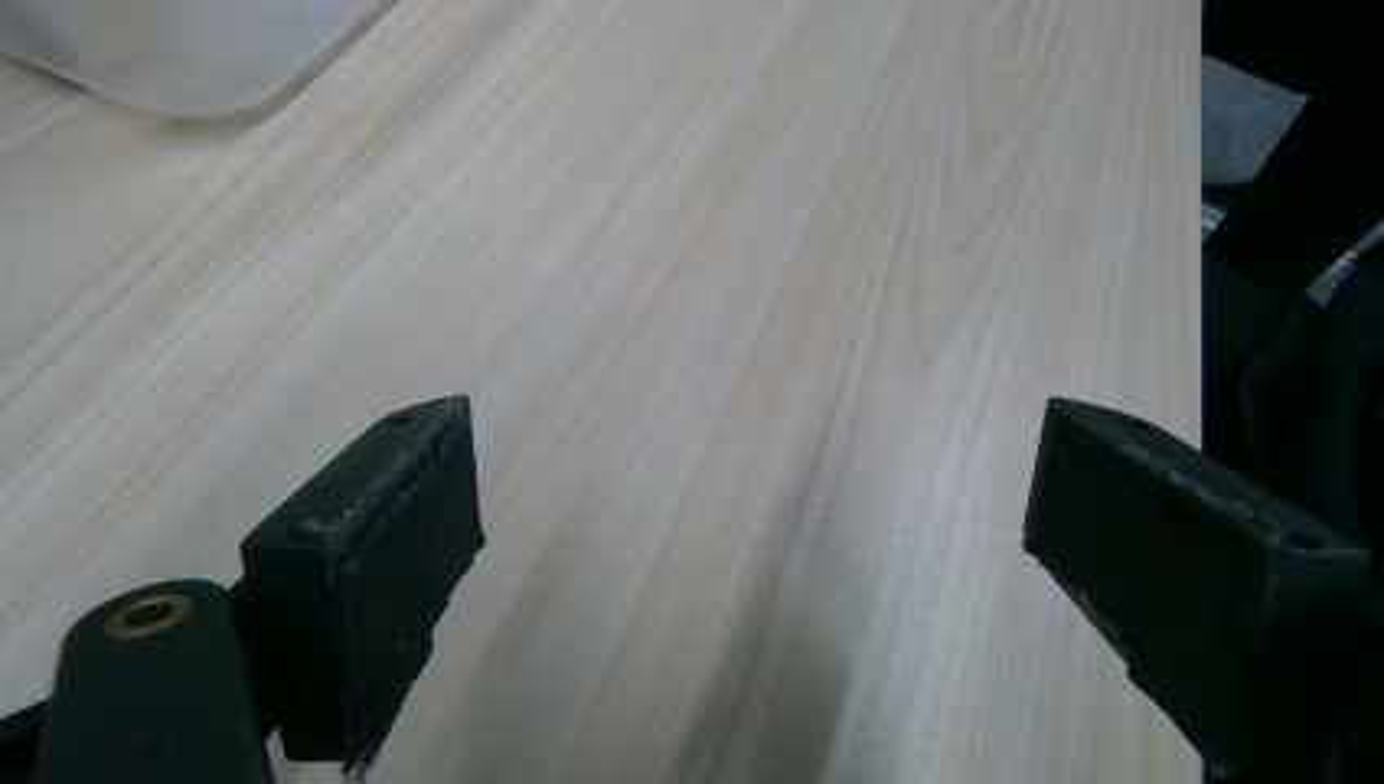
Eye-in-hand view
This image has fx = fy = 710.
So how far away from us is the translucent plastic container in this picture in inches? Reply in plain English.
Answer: The translucent plastic container lies at roughly 5.4 inches from the camera.
